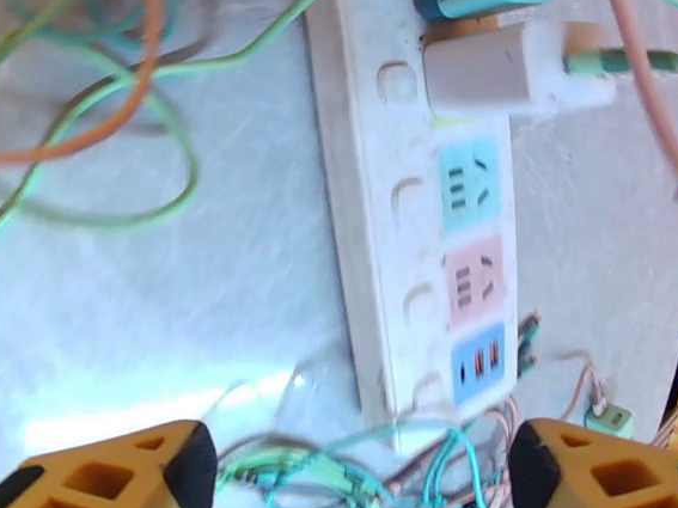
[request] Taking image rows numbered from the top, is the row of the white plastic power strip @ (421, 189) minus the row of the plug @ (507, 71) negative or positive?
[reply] positive
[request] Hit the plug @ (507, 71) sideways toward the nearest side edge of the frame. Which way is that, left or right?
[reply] right
